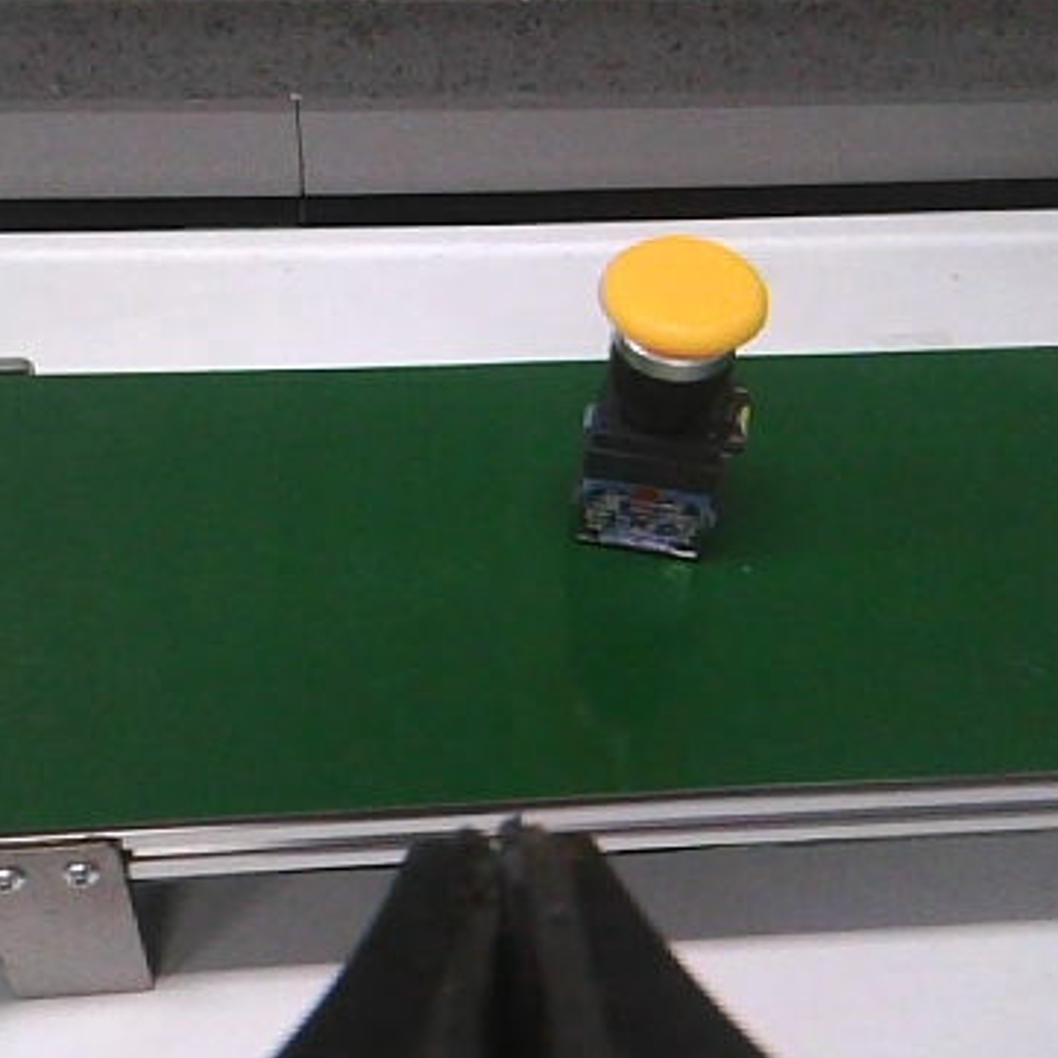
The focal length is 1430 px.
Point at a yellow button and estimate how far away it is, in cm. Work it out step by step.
Pixel: (687, 300)
Endpoints: (602, 297), (766, 297)
Size in pixels = 766 − 602 = 164 px
Physical size ≈ 3.7 cm
Depth = focal length × physical size / size in pixels = 1430 × 3.7 / 164 = 32.3 cm
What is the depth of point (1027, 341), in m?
0.552
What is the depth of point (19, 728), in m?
0.331
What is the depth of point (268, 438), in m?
0.399
